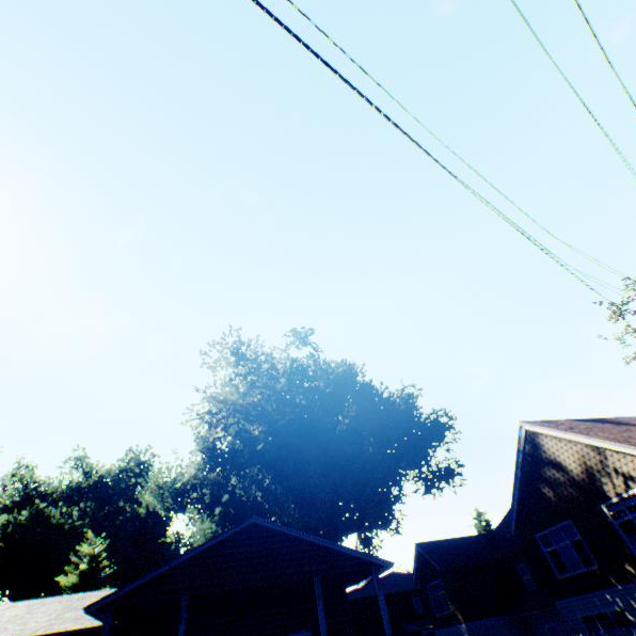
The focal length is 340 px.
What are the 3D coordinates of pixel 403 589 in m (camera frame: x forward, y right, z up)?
(45.31, 11.27, -36.33)

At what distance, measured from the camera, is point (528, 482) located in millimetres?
20541

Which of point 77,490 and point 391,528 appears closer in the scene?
point 391,528

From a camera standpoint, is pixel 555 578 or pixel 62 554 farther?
pixel 62 554

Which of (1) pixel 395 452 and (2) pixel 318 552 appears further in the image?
(1) pixel 395 452

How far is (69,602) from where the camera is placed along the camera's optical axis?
1728 centimetres

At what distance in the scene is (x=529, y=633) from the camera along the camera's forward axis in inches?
1011

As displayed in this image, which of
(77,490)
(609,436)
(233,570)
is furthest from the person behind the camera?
(77,490)

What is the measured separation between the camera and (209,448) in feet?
97.2

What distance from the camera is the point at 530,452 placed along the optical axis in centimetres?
2049

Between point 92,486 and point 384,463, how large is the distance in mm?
55920

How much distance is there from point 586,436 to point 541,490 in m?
4.89

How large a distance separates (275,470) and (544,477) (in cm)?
1914

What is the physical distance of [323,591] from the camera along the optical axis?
1702 cm

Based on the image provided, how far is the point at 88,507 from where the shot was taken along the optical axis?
2045 inches

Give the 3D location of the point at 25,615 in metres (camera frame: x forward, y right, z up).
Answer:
(15.72, -13.90, -14.21)

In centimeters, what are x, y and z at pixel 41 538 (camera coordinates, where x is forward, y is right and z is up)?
(4414, -3680, -2961)

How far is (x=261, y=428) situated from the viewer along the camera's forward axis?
2842 centimetres

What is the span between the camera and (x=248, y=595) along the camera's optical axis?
14.5 meters

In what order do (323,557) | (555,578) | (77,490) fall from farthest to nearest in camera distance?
(77,490), (555,578), (323,557)

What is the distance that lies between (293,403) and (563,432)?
23.0 m

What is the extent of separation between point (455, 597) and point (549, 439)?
645 inches

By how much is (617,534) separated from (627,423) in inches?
298
